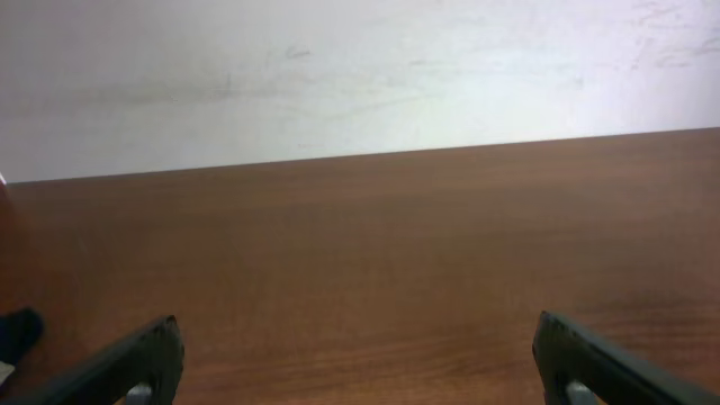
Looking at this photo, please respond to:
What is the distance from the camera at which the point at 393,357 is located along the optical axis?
0.923ft

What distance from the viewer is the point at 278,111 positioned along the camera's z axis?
0.583m

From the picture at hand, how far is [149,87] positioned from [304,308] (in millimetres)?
442

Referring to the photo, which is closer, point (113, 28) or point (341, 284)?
point (341, 284)

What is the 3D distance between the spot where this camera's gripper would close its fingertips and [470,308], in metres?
0.251

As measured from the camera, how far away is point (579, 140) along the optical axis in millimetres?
632

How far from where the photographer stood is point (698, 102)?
0.624 m

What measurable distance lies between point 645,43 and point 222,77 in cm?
66.0

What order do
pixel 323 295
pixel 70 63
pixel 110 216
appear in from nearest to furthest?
pixel 323 295 < pixel 110 216 < pixel 70 63

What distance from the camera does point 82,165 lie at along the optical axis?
60.4cm

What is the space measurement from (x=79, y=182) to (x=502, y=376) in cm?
67.7

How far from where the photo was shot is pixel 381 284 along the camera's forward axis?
352 millimetres

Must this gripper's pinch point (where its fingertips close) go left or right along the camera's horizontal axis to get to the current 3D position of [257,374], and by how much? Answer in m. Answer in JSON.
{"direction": "left", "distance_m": 0.078}

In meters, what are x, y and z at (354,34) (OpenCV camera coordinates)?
(-0.009, -0.248, 0.534)

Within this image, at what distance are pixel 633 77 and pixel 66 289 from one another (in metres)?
0.836

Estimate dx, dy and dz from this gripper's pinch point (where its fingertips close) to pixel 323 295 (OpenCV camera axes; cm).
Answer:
(-3.5, 5.2, 24.8)

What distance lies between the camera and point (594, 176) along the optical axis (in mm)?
516

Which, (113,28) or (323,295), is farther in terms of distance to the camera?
(113,28)

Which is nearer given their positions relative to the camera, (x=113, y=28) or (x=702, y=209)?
(x=702, y=209)

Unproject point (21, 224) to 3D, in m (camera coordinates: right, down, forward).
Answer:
(-0.458, 0.028, 0.488)

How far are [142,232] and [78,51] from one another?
29.5cm

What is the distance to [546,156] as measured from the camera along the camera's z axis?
22.68 inches

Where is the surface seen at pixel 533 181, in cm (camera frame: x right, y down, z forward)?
(24.1, -3.1, 50.9)

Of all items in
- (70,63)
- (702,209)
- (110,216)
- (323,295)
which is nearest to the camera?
(323,295)

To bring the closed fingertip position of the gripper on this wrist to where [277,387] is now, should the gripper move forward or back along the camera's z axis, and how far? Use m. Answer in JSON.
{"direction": "forward", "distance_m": 0.170}

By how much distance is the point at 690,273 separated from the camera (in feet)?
1.114

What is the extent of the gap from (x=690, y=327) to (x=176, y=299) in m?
0.444
